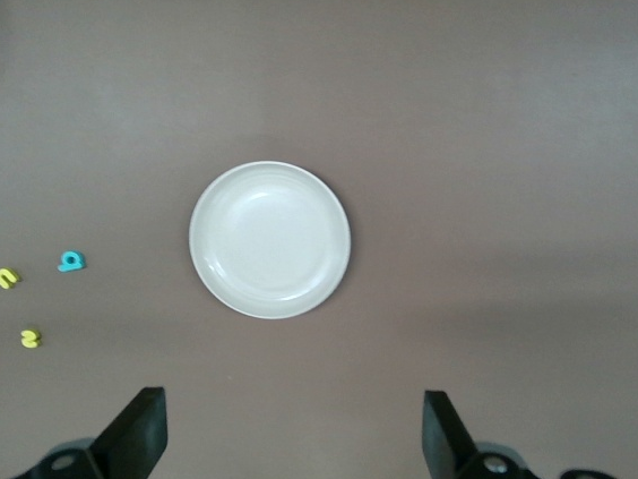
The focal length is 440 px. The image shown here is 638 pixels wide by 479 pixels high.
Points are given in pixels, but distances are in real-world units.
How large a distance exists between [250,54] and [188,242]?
0.248 meters

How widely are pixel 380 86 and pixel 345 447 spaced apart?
19.14 inches

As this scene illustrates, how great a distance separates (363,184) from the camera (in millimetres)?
549

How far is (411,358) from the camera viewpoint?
1.911ft

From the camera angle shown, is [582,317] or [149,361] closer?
[582,317]

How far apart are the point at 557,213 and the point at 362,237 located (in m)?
0.246

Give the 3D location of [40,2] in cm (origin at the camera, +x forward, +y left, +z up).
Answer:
(53.6, 34.0, 28.9)

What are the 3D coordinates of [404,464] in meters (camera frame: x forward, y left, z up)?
(0.610, -0.120, -0.317)

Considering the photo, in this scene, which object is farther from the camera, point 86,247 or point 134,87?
point 86,247

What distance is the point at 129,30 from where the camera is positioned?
21.07 inches

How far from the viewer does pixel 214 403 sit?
0.613 metres

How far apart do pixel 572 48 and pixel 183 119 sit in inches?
18.80

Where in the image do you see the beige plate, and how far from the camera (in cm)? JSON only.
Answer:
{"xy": [269, 239], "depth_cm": 56.2}

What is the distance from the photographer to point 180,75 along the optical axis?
540 mm

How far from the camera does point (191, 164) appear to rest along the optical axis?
558mm

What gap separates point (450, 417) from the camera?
12.6 cm

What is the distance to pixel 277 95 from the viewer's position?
0.538 m
